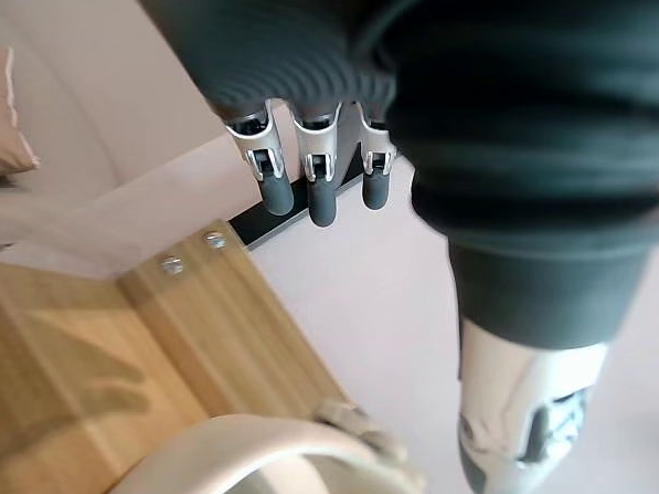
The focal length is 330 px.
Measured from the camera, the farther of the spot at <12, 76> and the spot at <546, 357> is the spot at <12, 76>.
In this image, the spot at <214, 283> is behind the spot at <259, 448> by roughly 9.4 cm.
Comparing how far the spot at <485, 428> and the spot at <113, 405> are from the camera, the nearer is the spot at <485, 428>.
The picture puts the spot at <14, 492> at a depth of 7.2 cm.
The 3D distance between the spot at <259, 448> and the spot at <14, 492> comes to 5.5 cm.
